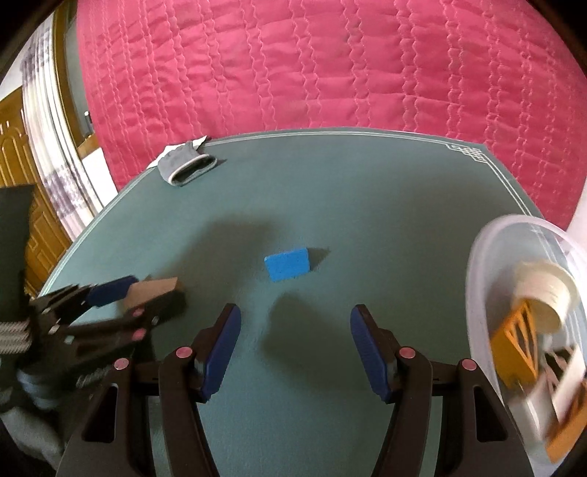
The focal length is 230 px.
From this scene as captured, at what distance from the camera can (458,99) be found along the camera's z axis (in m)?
0.285

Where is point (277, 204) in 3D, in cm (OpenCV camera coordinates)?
(-1.8, -4.7, 24.0)

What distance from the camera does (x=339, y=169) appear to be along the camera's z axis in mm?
275

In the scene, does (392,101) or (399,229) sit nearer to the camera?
(399,229)

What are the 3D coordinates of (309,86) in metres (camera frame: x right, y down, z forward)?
(0.029, -0.323, 0.366)

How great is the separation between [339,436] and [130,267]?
0.253 m

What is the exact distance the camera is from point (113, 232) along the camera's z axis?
0.891ft

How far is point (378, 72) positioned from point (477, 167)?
0.818 feet

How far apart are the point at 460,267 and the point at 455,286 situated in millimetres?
22

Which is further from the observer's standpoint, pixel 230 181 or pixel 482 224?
pixel 230 181

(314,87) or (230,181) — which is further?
(314,87)

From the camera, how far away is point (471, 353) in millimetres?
77

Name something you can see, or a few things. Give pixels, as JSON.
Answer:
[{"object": "cream spool", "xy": [543, 290]}]

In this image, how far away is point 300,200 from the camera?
23.8 cm

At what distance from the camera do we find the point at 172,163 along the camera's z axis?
1.201 ft

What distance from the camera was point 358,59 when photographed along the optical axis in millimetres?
301

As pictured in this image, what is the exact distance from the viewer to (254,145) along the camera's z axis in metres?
0.387

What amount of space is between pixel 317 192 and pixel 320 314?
0.146 metres
